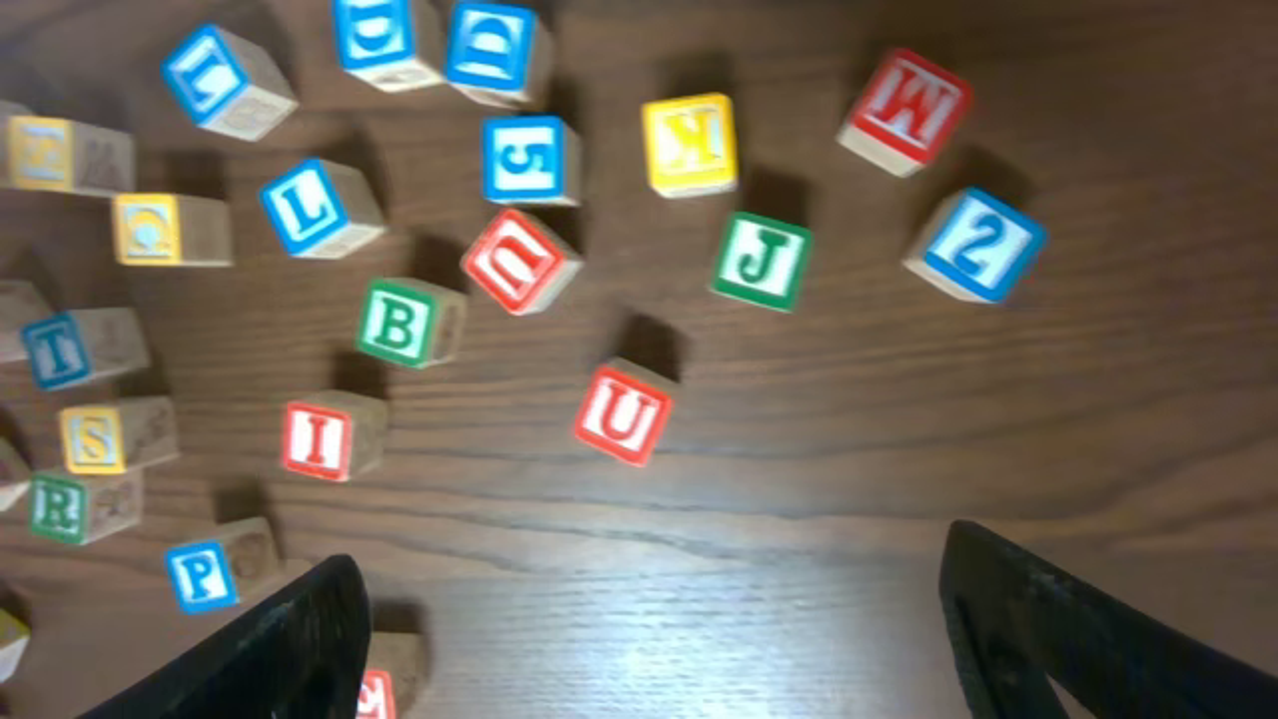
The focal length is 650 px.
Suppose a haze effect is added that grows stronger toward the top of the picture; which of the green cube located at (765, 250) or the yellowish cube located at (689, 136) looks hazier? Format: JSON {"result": "the yellowish cube"}
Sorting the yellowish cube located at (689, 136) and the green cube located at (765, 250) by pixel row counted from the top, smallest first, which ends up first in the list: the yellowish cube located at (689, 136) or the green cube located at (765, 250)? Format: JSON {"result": "the yellowish cube"}
